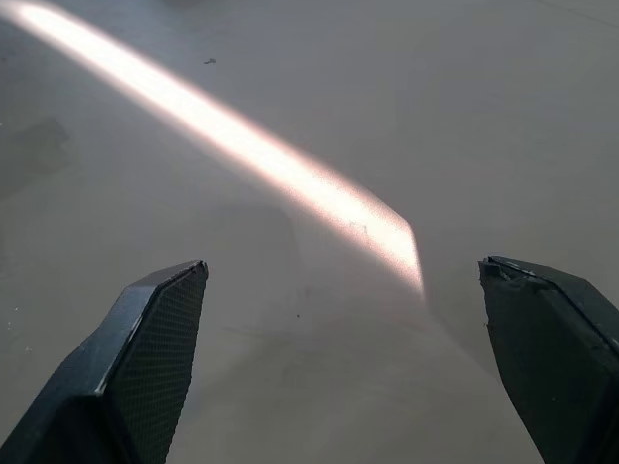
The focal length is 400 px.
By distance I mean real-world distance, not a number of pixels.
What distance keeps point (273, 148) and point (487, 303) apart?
0.155 meters

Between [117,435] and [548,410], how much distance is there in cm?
7.2

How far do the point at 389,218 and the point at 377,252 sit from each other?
0.066ft

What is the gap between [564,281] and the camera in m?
0.075

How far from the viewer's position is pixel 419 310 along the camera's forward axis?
14.9cm

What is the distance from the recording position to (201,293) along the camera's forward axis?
98mm

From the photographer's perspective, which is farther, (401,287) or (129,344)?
(401,287)

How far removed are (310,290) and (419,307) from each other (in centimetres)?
4.3

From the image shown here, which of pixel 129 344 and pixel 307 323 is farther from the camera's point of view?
pixel 307 323

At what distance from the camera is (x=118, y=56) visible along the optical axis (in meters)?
0.305

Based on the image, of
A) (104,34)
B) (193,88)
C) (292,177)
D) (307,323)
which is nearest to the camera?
(307,323)

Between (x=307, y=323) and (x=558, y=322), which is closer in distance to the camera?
(x=558, y=322)

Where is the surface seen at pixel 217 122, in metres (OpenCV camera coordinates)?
(-0.057, -0.067, 0.241)

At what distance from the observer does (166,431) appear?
71 millimetres

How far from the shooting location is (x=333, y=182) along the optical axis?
0.200m

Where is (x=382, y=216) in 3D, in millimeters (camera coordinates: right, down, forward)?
(33, -7, 183)

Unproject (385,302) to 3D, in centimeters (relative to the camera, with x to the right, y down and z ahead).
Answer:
(2.9, 2.8, 15.4)

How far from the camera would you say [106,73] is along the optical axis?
292 mm

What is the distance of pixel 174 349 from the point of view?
3.04 inches

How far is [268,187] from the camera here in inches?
8.00

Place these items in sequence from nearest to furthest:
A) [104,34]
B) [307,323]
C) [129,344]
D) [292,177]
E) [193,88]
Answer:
[129,344], [307,323], [292,177], [193,88], [104,34]

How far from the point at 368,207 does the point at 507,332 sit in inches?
4.27

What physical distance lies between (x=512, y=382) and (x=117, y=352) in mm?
76
